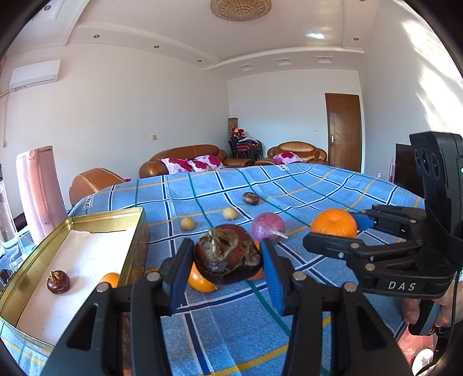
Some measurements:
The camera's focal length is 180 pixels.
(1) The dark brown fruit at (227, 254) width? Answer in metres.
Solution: 0.040 metres.
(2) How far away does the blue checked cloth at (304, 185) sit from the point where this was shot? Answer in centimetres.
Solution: 49.5 centimetres.
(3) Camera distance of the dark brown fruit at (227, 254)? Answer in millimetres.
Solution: 102 millimetres.
